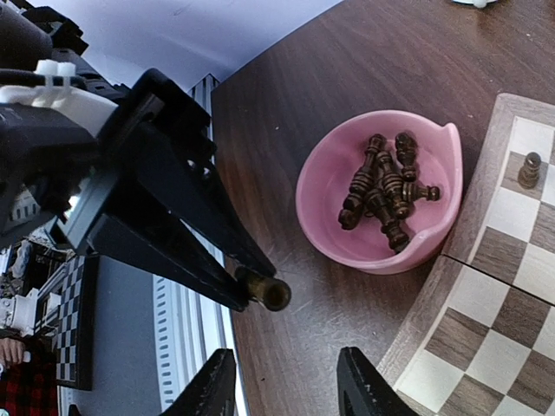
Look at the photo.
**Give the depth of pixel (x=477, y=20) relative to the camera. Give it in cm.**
Its depth is about 24.1 centimetres.

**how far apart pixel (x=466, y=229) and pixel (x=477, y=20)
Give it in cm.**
That's roughly 26.6 centimetres.

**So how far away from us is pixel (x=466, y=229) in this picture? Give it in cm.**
Its depth is about 16.2 centimetres.

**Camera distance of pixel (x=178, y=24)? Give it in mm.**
It's about 434 millimetres away.

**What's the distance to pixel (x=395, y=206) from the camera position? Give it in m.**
Its depth is about 0.202 metres.

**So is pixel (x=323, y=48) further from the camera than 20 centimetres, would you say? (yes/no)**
Yes.

